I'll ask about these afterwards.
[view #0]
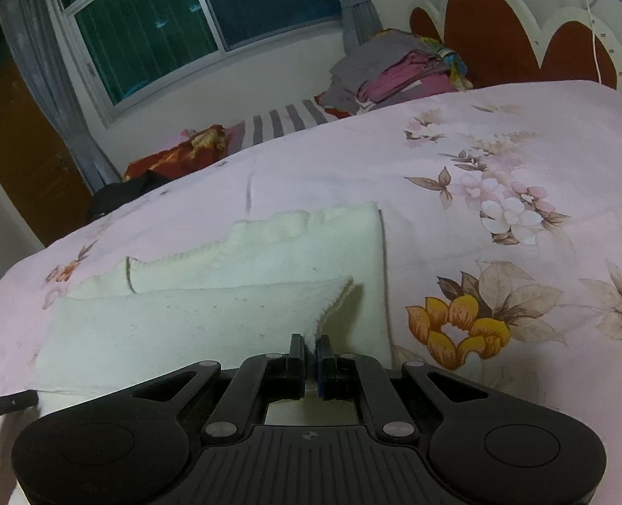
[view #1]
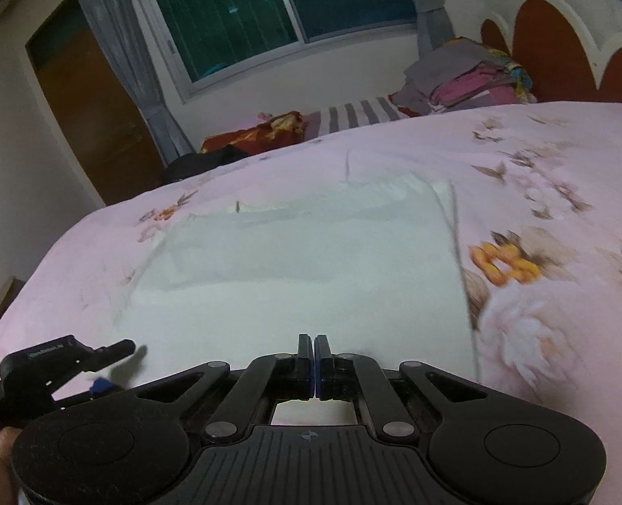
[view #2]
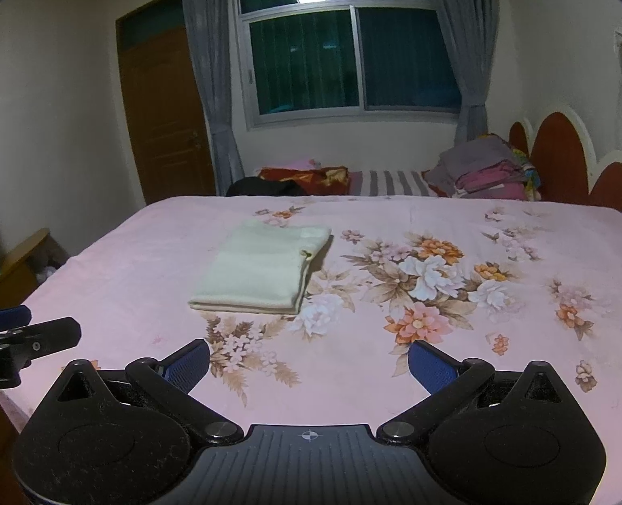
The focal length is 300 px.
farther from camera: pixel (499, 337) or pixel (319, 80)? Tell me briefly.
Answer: Pixel (319, 80) is the farther one.
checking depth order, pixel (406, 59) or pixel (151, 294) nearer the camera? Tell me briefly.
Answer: Going with pixel (151, 294).
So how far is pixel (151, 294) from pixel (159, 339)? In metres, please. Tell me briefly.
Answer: I get 0.139 meters.
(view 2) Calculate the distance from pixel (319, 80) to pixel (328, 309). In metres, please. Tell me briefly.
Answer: About 2.077 meters, straight-line.
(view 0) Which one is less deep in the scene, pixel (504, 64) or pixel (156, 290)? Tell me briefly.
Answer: Pixel (156, 290) sits closer.
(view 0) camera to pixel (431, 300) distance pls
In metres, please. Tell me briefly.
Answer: Maybe 0.185 meters.
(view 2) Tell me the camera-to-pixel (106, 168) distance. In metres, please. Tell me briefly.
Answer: The depth is 2.166 meters.
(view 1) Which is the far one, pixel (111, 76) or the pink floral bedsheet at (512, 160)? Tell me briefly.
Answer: Pixel (111, 76) is the more distant one.
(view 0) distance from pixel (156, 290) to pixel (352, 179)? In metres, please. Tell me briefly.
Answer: Somewhere around 0.231 meters.
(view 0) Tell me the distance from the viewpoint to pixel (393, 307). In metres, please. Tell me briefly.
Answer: Around 0.188 meters.
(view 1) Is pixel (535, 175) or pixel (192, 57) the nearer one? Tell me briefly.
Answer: Pixel (535, 175) is nearer.
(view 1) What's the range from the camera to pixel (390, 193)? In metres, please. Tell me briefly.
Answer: 0.335 meters, roughly.
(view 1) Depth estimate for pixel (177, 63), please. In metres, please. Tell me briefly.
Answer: It's 1.609 meters away.
